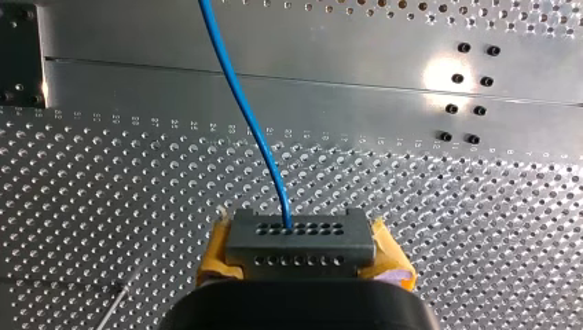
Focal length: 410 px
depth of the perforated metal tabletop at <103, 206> 0.462m.
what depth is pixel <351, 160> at 0.448m.
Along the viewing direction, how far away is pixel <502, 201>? 0.465m.
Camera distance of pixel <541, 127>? 0.439m.
